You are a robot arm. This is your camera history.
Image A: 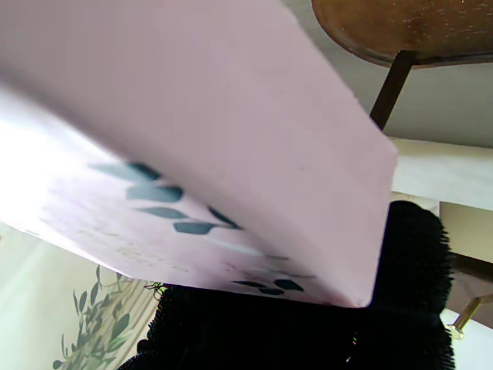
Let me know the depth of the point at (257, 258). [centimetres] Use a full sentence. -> The distance from the camera to the point at (257, 258) comes out to 7.6 centimeters.
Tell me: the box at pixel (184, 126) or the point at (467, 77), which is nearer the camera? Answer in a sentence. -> Weighing the box at pixel (184, 126) against the point at (467, 77) for camera distance, the nearer is the box at pixel (184, 126).
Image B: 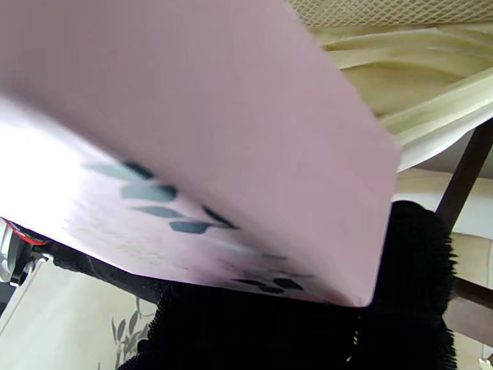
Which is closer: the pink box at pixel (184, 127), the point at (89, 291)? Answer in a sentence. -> Comparing the pink box at pixel (184, 127) and the point at (89, 291), the smaller distance from the camera belongs to the pink box at pixel (184, 127).
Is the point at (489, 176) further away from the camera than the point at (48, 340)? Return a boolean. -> False
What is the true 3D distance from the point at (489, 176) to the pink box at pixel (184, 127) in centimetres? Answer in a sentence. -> The distance separating the point at (489, 176) and the pink box at pixel (184, 127) is roughly 49.1 centimeters.
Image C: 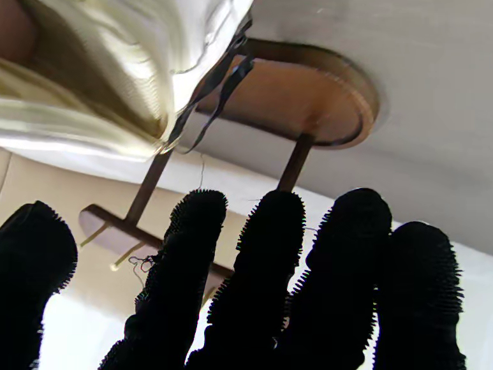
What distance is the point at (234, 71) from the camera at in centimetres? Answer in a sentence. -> The point at (234, 71) lies at roughly 28.8 centimeters from the camera.
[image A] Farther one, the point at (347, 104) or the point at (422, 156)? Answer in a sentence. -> Between the point at (347, 104) and the point at (422, 156), the object deeper in the scene is the point at (422, 156).
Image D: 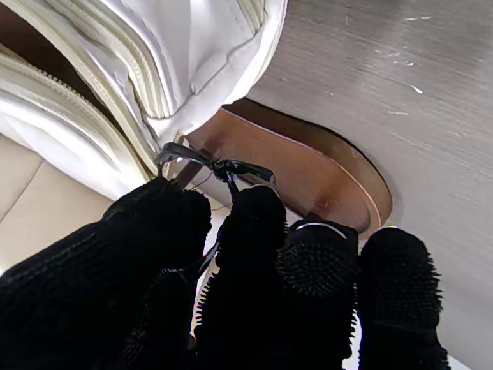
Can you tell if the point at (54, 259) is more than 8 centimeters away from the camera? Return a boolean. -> False
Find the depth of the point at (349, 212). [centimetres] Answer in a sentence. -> From the lens, the point at (349, 212) is about 26.0 centimeters away.
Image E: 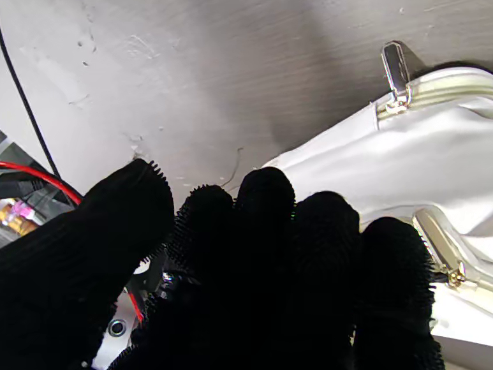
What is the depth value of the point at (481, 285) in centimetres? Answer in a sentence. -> Looking through the camera, the point at (481, 285) is about 20.1 centimeters away.
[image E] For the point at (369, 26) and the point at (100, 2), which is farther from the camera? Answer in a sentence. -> Between the point at (369, 26) and the point at (100, 2), the object deeper in the scene is the point at (100, 2).
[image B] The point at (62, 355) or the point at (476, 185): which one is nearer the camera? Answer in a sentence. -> Between the point at (62, 355) and the point at (476, 185), the one that comes first in depth is the point at (476, 185).
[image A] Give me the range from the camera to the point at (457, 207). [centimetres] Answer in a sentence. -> The camera is separated from the point at (457, 207) by 42.6 centimeters.
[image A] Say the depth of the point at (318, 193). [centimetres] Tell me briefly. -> The depth of the point at (318, 193) is 7.6 centimeters.
